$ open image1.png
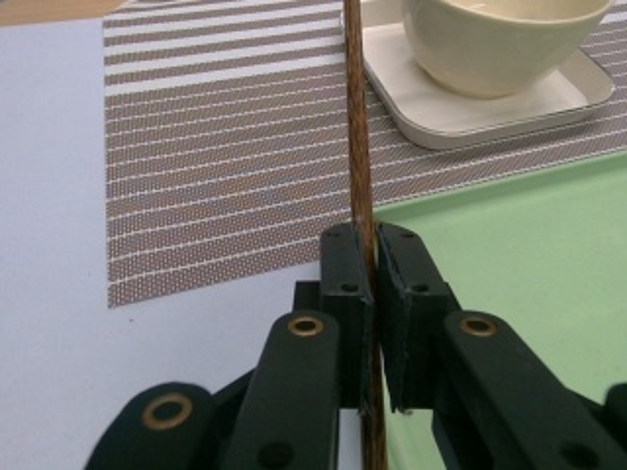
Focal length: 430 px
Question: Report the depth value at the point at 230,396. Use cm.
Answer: ~6.7 cm

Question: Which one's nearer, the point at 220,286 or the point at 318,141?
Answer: the point at 220,286

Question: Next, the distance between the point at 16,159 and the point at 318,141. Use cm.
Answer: ~17.1 cm

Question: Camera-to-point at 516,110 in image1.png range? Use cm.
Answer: ~26.9 cm

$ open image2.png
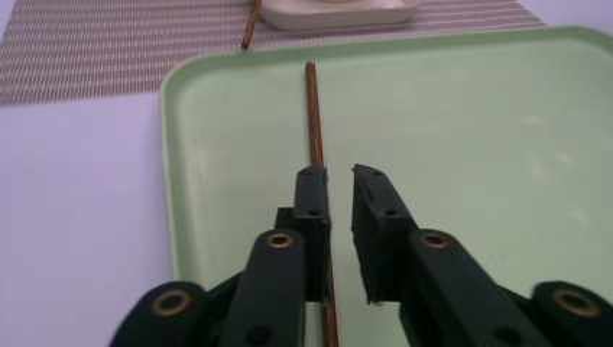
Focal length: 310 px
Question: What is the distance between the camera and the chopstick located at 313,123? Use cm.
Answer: ~18.5 cm

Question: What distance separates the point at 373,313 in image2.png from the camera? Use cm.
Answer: ~13.0 cm

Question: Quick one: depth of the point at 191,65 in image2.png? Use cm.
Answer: ~19.3 cm

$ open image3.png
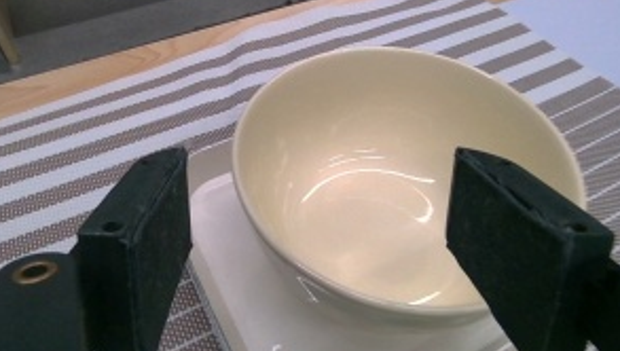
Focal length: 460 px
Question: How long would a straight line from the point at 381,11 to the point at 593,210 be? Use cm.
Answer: ~19.7 cm

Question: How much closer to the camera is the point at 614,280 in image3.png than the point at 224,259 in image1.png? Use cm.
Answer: 13.5 cm

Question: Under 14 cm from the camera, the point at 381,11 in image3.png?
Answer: no

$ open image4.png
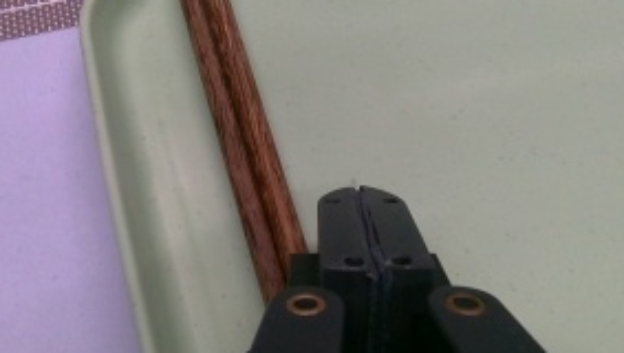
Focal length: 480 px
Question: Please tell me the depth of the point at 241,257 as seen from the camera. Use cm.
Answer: ~11.5 cm

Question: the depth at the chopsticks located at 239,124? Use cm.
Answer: ~13.3 cm

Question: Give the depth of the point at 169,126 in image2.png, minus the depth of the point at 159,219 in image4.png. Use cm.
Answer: 4.8 cm

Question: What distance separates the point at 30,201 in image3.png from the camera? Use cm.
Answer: ~22.1 cm

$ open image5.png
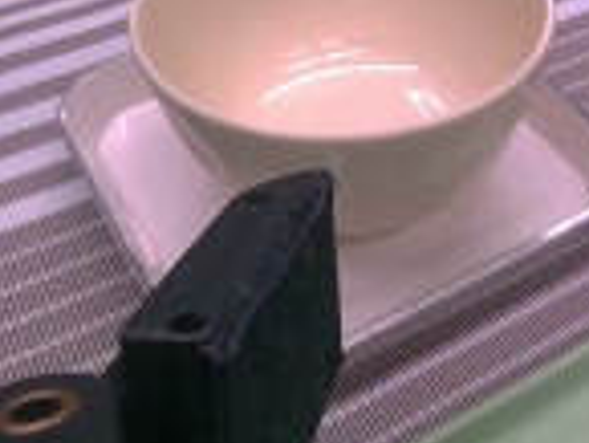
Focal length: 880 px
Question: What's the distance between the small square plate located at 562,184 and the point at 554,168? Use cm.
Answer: ~0.8 cm

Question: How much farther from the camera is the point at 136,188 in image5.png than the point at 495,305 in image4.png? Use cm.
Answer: 24.0 cm

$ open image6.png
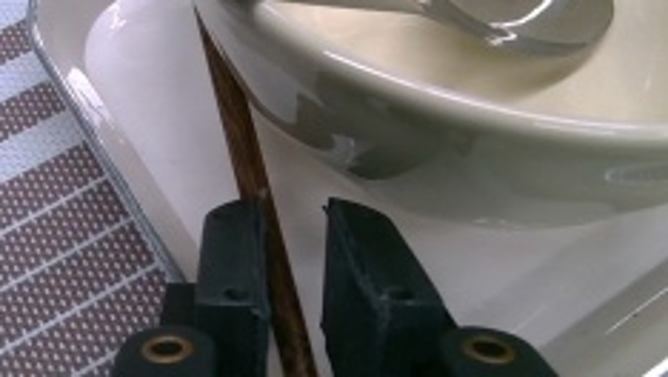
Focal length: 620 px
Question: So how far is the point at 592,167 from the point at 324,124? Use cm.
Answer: ~3.5 cm

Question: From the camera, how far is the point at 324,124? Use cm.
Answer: ~9.2 cm

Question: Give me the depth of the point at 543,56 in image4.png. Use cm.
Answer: ~15.3 cm

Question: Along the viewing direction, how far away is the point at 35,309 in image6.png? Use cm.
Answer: ~12.2 cm

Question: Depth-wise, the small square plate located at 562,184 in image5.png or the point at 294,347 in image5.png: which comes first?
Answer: the point at 294,347 in image5.png

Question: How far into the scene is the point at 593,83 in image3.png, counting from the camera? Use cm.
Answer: ~30.7 cm

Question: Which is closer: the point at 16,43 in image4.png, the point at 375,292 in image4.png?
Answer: the point at 375,292 in image4.png

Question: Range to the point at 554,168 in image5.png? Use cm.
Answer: ~29.2 cm

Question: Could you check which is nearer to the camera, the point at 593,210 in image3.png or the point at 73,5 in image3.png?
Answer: the point at 593,210 in image3.png

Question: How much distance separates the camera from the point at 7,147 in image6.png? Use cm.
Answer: ~14.0 cm

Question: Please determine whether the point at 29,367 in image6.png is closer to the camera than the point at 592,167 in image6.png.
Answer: no

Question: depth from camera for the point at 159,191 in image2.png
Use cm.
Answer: ~15.3 cm

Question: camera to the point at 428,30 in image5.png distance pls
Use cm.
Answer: ~30.5 cm

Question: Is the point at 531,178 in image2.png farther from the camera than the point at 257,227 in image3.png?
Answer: yes

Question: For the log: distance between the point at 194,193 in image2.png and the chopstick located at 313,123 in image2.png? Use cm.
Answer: ~7.7 cm

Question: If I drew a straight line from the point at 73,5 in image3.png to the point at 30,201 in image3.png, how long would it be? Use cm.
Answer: ~140.5 cm

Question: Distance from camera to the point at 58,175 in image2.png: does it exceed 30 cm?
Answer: no

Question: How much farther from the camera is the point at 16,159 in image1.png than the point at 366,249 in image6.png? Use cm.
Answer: 15.6 cm

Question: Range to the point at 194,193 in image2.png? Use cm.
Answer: ~15.3 cm

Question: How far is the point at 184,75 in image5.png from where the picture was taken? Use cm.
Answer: ~27.9 cm

